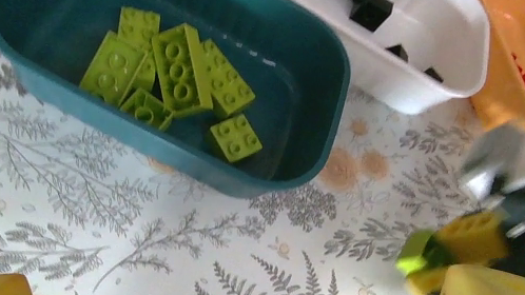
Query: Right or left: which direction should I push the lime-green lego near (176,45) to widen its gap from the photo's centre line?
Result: left
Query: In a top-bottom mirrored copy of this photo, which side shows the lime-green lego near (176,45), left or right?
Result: left
